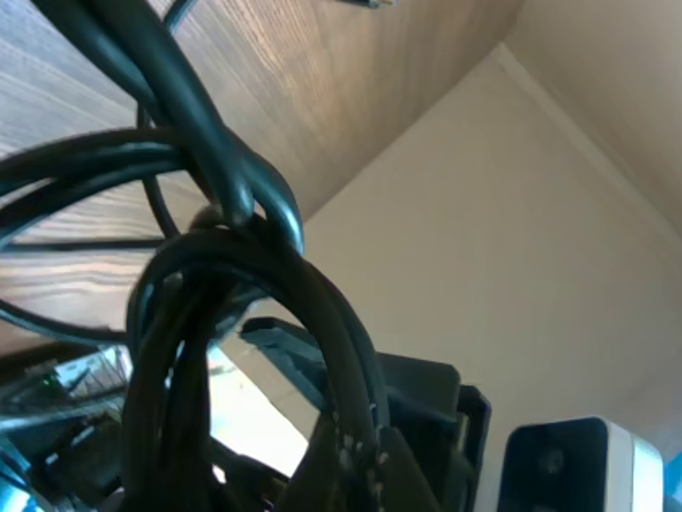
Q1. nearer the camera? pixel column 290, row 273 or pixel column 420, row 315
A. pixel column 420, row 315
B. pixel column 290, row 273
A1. B

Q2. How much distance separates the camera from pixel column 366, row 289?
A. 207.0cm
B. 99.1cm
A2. B

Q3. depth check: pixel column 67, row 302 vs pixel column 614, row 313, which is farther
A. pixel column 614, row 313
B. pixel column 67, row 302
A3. A

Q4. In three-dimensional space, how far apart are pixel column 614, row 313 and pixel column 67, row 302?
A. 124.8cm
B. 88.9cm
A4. B

